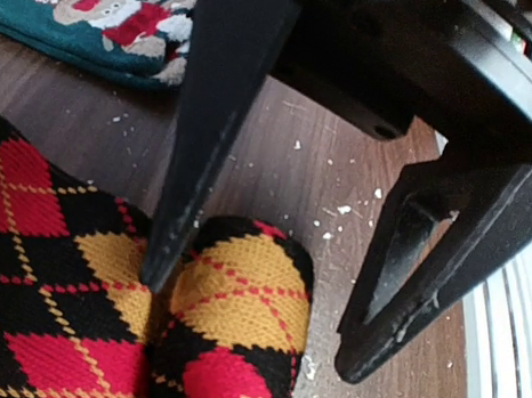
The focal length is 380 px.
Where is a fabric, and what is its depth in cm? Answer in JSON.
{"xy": [2, 264], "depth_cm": 9.3}
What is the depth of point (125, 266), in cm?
10.7
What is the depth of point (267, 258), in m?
0.099
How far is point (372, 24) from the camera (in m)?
0.069
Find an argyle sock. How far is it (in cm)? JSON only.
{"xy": [228, 350], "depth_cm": 8.4}
